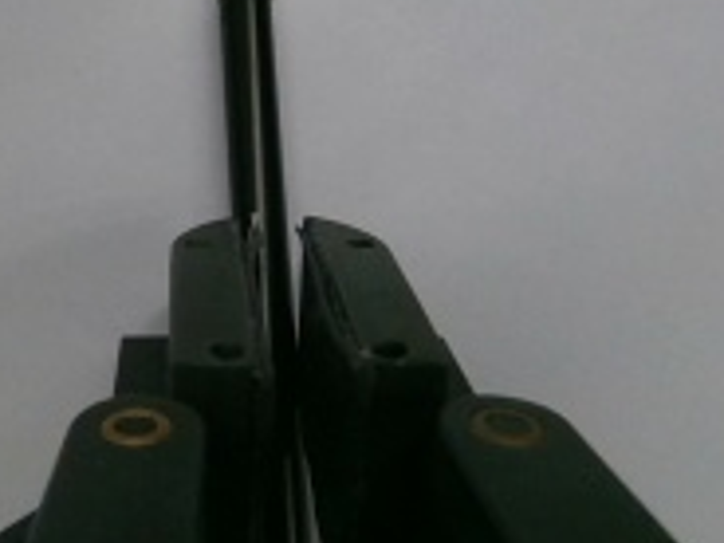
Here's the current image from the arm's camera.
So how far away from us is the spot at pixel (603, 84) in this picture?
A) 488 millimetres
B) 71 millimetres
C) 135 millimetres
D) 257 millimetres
C) 135 millimetres
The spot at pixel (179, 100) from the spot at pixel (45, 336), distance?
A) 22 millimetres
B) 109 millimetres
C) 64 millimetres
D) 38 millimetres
D) 38 millimetres
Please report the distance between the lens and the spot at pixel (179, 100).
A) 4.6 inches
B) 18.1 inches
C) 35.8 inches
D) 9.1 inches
A) 4.6 inches
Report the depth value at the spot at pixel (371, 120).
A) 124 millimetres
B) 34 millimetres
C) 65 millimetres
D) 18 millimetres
A) 124 millimetres
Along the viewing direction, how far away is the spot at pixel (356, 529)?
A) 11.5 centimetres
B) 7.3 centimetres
B) 7.3 centimetres
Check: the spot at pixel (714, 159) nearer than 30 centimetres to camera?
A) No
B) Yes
B) Yes
